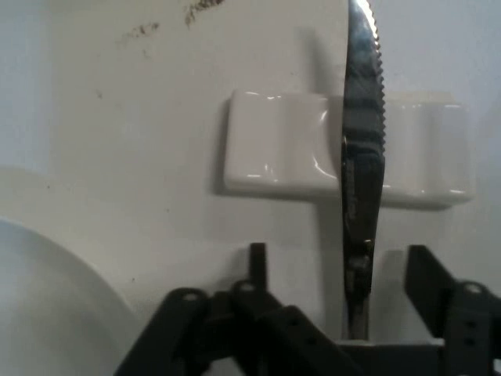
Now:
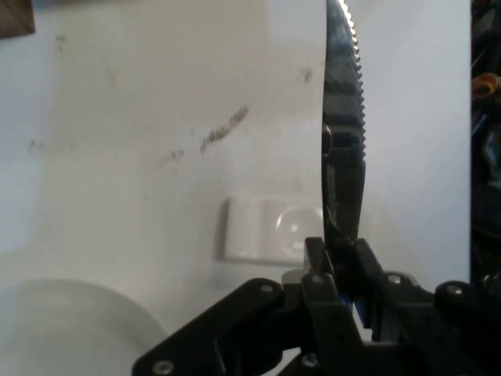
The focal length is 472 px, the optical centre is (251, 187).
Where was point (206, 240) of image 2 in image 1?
[196, 161]
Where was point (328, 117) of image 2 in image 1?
moved
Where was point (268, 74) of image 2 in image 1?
out of view
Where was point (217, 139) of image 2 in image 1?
[211, 5]
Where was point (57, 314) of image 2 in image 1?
out of view
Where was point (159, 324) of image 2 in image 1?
[115, 289]
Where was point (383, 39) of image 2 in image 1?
out of view
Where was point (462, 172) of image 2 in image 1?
out of view
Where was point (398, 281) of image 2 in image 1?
on the gripper
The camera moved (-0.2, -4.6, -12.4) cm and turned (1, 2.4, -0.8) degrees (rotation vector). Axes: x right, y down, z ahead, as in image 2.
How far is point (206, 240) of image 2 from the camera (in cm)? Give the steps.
Match in image 1: (196, 161)
Lens distortion: small
Without the rotation = (196, 161) rotated by (-1, -2.4, 0.8) degrees = (176, 168)
Disparity in y = 168 - 240 = -72 px
Pixels from centre = 168 - 187 = -19 px
Depth = (focal length × move down - pixels from centre × move ahead) / disparity = (472 × (-4.6) - (-19) × (-12.4)) / (-72) = (-2171.2 - 235.6) / (-72) = -2406.8 / (-72) = 33.4 cm
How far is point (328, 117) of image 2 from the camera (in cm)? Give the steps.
Match in image 1: it moved, so can't triangulate
Estimated depth ≈ 16.3 cm
